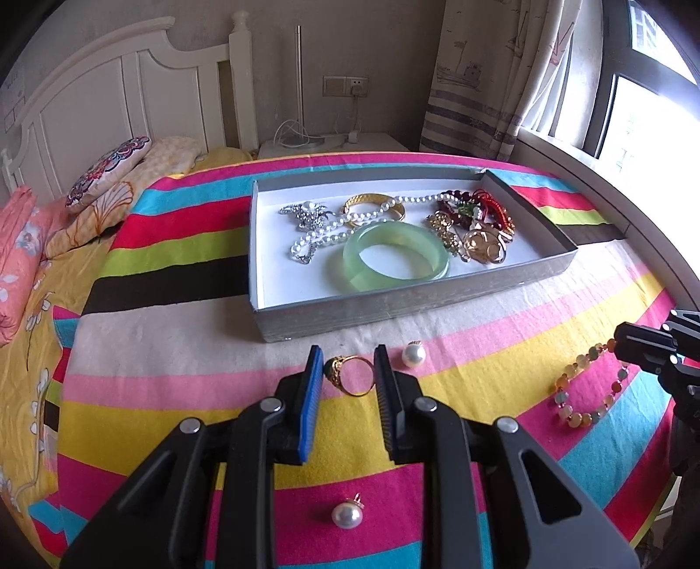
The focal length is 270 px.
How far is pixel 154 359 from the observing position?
0.141 meters

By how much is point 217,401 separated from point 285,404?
0.246ft

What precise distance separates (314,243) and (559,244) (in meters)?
0.244

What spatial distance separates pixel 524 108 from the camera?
1.447ft

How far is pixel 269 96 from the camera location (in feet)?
2.551

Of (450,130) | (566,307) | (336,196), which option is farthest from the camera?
(450,130)

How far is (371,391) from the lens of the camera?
13.9cm

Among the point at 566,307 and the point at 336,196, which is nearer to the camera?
the point at 566,307

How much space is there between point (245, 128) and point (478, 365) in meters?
1.021

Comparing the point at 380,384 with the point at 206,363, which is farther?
the point at 206,363

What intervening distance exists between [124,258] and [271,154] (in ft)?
2.248

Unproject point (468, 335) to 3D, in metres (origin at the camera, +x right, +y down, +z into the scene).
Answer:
(0.079, 0.031, 0.164)

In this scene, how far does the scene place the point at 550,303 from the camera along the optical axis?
0.184m

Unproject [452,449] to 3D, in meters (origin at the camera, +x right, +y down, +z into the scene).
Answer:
(0.028, 0.043, 0.059)

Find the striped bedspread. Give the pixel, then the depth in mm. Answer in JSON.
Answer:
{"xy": [502, 372], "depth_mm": 145}

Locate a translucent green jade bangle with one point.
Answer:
[396, 256]

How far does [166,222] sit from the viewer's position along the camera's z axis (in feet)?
0.820

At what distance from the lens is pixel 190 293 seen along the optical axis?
18.2 centimetres

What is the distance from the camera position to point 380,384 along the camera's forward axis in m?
0.096
